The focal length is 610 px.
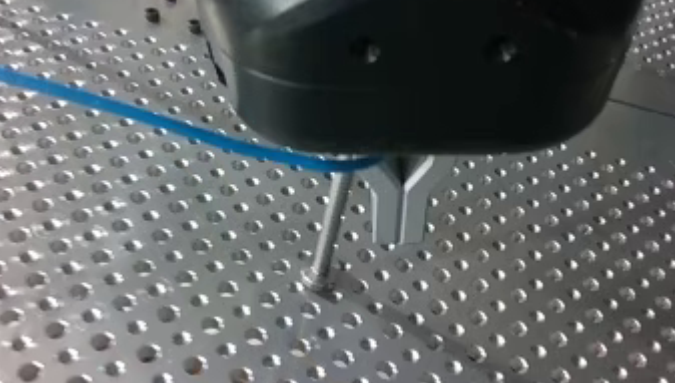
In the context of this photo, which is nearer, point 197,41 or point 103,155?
point 103,155

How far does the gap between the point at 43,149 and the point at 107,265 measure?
8.6 cm

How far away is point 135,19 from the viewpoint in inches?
16.56

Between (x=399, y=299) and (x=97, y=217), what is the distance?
153mm

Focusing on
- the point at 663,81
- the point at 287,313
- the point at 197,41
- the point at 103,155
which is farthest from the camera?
the point at 663,81

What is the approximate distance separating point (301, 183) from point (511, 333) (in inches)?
5.32

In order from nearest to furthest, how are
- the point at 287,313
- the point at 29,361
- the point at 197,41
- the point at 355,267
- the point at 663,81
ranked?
1. the point at 29,361
2. the point at 287,313
3. the point at 355,267
4. the point at 197,41
5. the point at 663,81

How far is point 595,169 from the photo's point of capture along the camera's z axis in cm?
38.7

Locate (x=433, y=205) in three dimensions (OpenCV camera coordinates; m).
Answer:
(0.055, 0.008, 0.346)

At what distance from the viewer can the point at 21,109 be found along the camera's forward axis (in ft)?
1.124

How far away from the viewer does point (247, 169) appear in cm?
33.8

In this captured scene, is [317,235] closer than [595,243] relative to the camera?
Yes

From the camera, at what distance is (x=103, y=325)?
262 millimetres

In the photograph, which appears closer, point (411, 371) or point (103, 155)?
point (411, 371)

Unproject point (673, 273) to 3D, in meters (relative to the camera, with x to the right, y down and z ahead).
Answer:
(0.187, 0.046, 0.334)

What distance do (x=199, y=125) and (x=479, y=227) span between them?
172 mm

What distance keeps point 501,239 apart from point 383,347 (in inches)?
3.95

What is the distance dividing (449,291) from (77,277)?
0.175 meters

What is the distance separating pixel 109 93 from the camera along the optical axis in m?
0.368

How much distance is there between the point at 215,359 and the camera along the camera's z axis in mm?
258

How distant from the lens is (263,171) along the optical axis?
33.9cm

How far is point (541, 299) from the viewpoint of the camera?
30.7 centimetres

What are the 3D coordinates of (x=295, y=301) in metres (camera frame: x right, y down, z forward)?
(-0.020, 0.051, 0.283)
